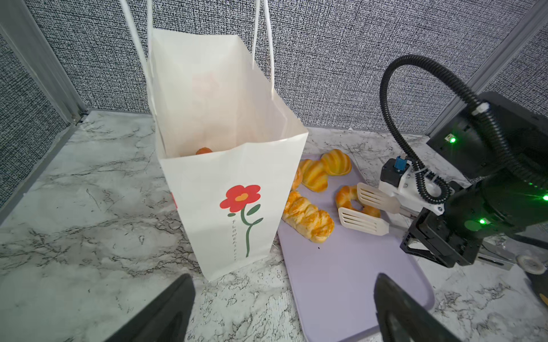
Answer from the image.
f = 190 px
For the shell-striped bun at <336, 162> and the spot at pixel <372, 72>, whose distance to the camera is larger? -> the spot at pixel <372, 72>
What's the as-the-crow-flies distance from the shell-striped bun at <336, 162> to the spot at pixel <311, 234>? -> 20.0 cm
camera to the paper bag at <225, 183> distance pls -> 15.4 cm
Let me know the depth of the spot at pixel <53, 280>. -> 27.0 cm
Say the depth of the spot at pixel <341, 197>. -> 42.4 cm
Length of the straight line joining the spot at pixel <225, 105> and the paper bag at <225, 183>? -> 21.2 cm
